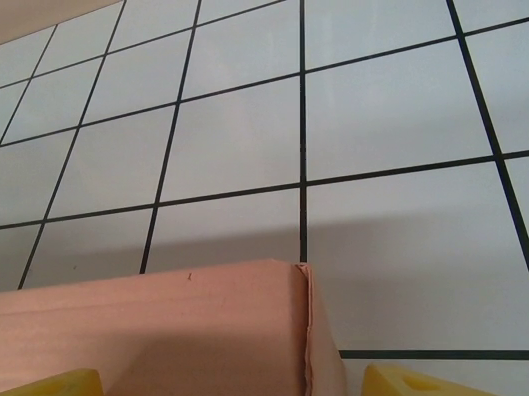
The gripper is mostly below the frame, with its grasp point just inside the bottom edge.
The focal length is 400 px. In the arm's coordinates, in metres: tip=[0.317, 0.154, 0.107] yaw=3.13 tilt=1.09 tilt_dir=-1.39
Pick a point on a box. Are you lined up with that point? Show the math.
Box: at (217, 362)
Going straight down, the gripper lands at: (231, 389)
Gap right in the picture ≈ -0.001 m
Gap up in the picture ≈ 0.005 m
Picture right, in the arm's axes = (cos(yaw), sin(yaw)) = (cos(3.13), sin(3.13)) = (-1.000, 0.012)
Picture up, in the arm's axes = (-sin(yaw), cos(yaw)) = (-0.012, -1.000)
Move = gap right × picture right + gap up × picture up = -0.001 × (-1.000, 0.012) + 0.005 × (-0.012, -1.000) = (0.001, -0.005) m
Goal = tip + move = (0.317, 0.154) + (0.001, -0.005) = (0.318, 0.149) m
Distance to move = √(0.001² + (-0.005)²) = 0.005 m
Lined up (within 0.02 m)? 0.005 < 0.02, so yes
